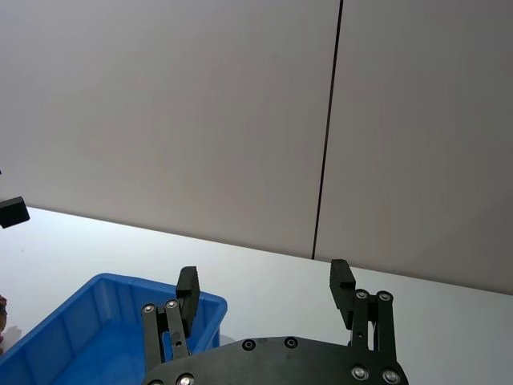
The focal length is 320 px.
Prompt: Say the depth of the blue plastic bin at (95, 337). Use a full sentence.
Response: In camera coordinates, the blue plastic bin at (95, 337) has a depth of 392 millimetres.

